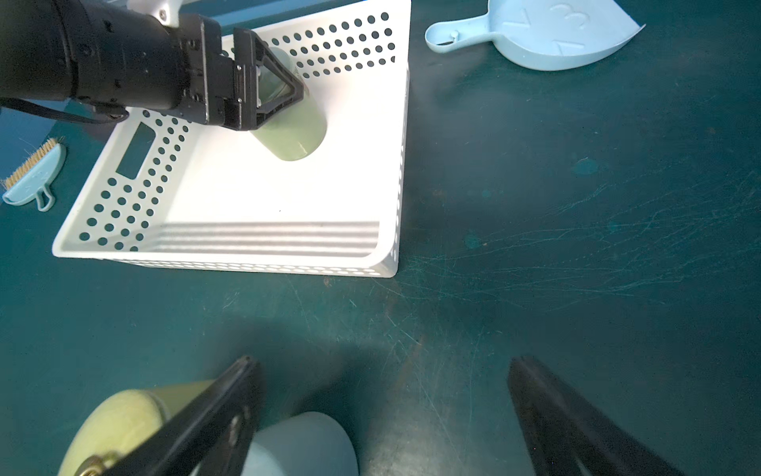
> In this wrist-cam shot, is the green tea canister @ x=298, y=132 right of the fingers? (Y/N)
N.
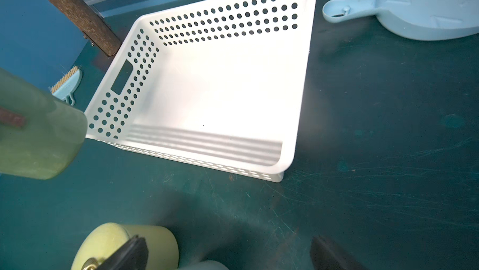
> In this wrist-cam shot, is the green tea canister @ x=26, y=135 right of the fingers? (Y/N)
N.
